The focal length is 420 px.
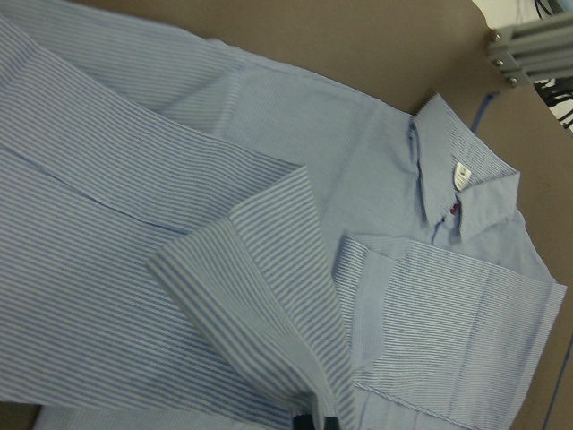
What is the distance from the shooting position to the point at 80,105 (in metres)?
0.24

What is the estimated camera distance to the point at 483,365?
48.9cm

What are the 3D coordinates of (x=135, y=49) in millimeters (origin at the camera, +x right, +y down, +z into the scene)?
(-91, -101, 251)

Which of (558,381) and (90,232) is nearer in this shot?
(90,232)

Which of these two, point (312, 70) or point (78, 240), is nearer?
point (78, 240)

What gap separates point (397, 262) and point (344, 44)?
19.9 cm

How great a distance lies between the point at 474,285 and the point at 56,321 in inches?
16.17

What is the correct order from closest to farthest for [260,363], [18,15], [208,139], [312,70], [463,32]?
1. [260,363]
2. [18,15]
3. [208,139]
4. [312,70]
5. [463,32]

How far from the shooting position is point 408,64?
379mm

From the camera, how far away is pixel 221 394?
0.24 meters

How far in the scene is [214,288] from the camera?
0.17 m

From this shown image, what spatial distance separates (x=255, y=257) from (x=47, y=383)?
139 mm

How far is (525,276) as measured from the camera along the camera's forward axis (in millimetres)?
531

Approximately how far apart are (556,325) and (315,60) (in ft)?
1.76

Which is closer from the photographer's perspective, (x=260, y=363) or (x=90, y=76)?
(x=260, y=363)

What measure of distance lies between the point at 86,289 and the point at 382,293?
0.826 feet

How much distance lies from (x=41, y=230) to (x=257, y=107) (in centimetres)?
16.0

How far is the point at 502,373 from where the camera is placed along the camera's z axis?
51.0 centimetres

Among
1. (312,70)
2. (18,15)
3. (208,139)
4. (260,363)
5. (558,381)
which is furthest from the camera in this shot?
(558,381)

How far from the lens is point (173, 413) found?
0.28m

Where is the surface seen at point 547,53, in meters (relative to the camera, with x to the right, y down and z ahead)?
(0.248, -0.156, 0.394)

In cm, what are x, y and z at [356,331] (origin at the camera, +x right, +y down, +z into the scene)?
(6.2, 10.0, 36.7)

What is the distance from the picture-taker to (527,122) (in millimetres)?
498
